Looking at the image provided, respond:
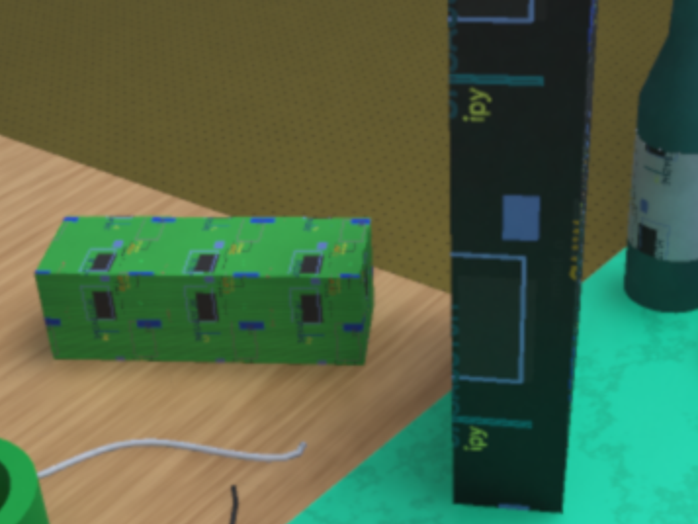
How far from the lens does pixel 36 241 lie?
991 millimetres

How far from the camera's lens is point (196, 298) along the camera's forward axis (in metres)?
0.82

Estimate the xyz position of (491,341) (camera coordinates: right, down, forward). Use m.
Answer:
(0.071, 0.039, 0.658)

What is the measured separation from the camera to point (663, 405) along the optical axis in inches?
30.88

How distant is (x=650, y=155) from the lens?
818 mm

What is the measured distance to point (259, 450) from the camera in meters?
0.77

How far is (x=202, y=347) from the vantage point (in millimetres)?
843

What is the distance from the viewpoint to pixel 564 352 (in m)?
0.65

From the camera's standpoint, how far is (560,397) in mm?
669

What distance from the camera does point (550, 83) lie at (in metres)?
0.58
